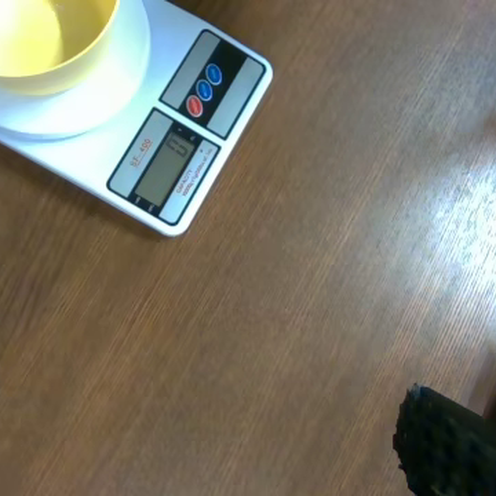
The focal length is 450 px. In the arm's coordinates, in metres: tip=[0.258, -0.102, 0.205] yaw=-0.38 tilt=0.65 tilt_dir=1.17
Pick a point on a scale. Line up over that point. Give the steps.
Scale: pixel (137, 132)
Spot straight below the gripper: (191, 357)
Gap right in the picture ≈ -0.039 m
Gap up in the picture ≈ 0.152 m
Picture right, in the arm's axes = (cos(yaw), sin(yaw)) = (cos(-0.38), sin(-0.38)) = (0.929, -0.371)
Picture up, in the arm's axes = (-sin(yaw), cos(yaw)) = (0.371, 0.929)
Move = gap right × picture right + gap up × picture up = -0.039 × (0.929, -0.371) + 0.152 × (0.371, 0.929) = (0.020, 0.156) m
New position = tip + move = (0.258, -0.102) + (0.020, 0.156) = (0.278, 0.054) m
Distance to move = √(0.020² + 0.156²) = 0.157 m
Lined up before moving (within 0.02 m)? 0.157 ≥ 0.02, so no
